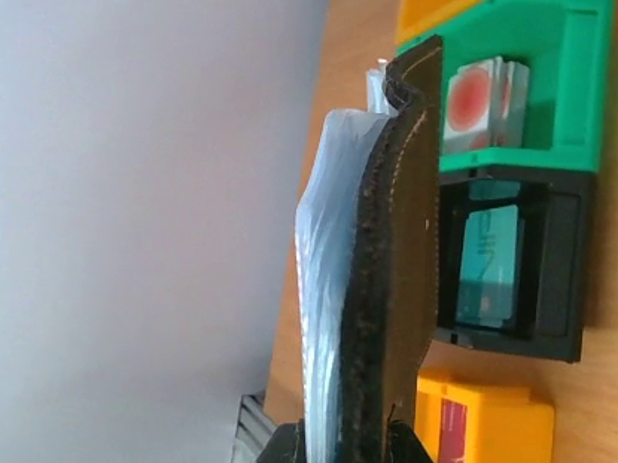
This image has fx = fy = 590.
(1) Distance of the spot at pixel (118, 67) from the lens?
(a) 837 mm
(b) 1726 mm
Solution: a
(2) What is the Euclidean distance between the spot at pixel (448, 118) and the spot at pixel (45, 393)?
(a) 1325 mm
(b) 338 mm
(c) 669 mm
(d) 170 mm
Solution: c
(3) Checking: how far is the spot at pixel (331, 183) from my camera right now?
(a) 91 mm
(b) 41 mm
(c) 61 mm
(d) 27 mm
Solution: a
